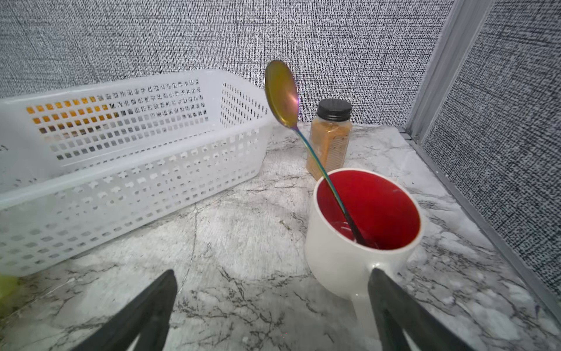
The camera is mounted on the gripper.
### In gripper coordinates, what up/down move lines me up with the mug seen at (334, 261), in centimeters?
It's 4.0 centimeters down in the gripper's frame.

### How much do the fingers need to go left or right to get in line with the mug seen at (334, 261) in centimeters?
Roughly 4.7 centimeters right.

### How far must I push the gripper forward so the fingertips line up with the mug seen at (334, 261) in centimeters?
About 4.5 centimeters, forward only.

